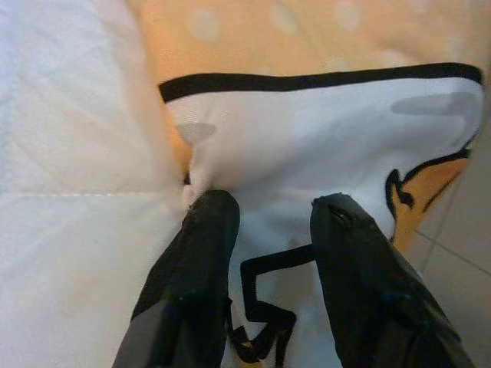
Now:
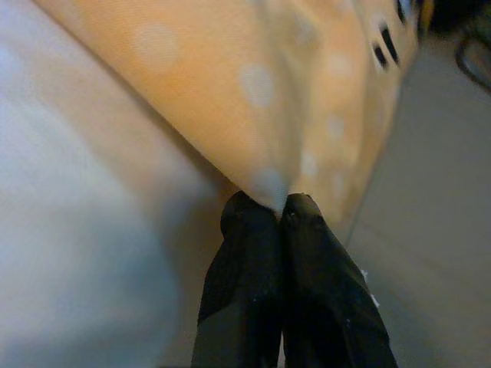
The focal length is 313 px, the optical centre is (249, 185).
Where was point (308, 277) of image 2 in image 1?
on the gripper
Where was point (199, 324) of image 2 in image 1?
on the gripper
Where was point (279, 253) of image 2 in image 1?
on the gripper
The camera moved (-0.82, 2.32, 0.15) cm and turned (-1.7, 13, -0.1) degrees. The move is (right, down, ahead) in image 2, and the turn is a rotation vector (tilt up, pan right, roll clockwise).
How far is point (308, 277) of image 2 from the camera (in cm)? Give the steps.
Same point in image 1: it moves with the camera, so can't triangulate
Estimated depth ≈ 6.1 cm
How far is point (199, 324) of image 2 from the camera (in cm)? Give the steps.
Same point in image 1: it moves with the camera, so can't triangulate
Estimated depth ≈ 6.0 cm
